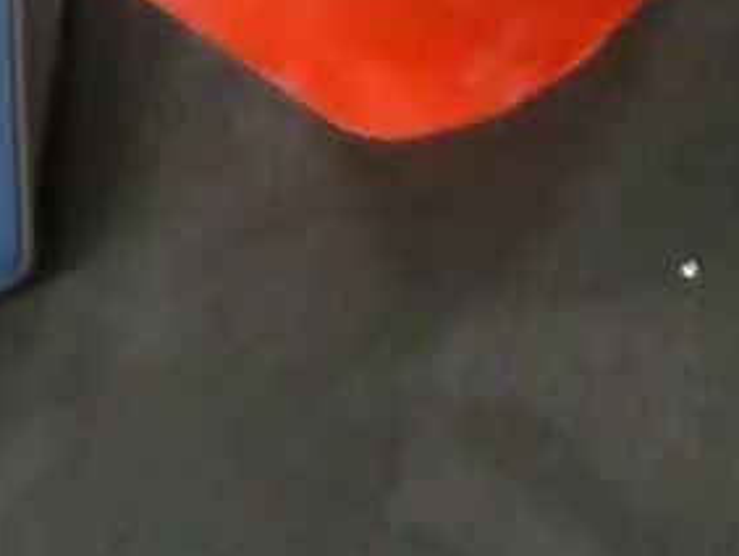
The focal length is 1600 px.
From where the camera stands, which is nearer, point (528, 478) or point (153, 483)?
point (528, 478)

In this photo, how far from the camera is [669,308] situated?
0.626 feet

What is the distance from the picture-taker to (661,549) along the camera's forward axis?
0.179 meters

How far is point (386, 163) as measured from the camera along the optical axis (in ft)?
0.768

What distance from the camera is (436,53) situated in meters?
0.214

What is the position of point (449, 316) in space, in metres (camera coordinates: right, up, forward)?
(0.011, -0.005, 0.214)

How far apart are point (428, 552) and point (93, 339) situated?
87 millimetres

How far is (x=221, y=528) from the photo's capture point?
22.8 centimetres

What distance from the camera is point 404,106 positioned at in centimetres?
22.5

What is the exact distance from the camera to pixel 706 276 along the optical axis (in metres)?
0.189

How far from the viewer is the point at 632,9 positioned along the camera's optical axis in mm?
213

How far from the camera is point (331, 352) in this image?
0.744ft

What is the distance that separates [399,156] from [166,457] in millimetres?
57

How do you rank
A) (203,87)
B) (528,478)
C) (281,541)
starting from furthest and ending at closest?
(203,87) > (281,541) > (528,478)

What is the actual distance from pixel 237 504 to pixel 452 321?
42 millimetres

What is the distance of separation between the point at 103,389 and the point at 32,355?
0.023 meters

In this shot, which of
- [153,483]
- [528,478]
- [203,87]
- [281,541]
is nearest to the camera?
[528,478]

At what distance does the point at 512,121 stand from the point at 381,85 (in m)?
0.019

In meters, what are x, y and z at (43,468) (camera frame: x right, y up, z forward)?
(-0.052, -0.031, 0.261)

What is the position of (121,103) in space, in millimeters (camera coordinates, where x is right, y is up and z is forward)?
(-43, 31, 286)

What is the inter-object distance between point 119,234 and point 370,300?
0.063 metres

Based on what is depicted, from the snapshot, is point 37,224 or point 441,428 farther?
point 37,224

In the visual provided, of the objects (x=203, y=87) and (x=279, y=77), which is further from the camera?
(x=203, y=87)
